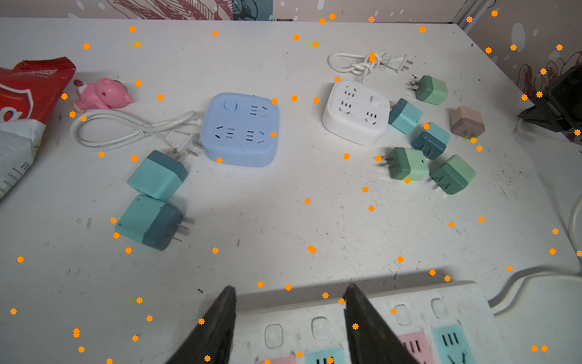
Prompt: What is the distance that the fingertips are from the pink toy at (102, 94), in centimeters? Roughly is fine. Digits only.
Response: 33

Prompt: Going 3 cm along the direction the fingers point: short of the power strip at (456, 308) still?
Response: Yes

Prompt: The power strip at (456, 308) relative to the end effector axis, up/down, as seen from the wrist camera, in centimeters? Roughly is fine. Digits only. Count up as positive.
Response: -12

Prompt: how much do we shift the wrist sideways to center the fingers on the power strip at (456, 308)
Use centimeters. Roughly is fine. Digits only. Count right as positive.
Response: 17

